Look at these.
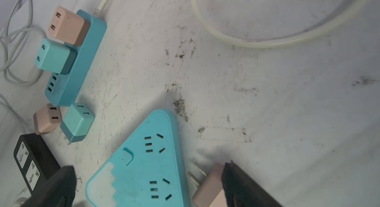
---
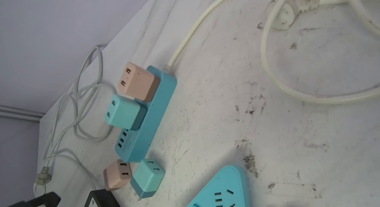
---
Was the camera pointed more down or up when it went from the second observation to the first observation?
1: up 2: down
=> 2
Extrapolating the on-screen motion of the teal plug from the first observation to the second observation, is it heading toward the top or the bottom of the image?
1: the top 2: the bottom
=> 2
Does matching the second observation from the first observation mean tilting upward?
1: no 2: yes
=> 2
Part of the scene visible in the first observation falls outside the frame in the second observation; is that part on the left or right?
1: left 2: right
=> 2
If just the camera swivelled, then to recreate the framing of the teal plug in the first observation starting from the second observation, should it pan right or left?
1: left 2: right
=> 2
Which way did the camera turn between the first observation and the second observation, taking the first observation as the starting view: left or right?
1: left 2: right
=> 1
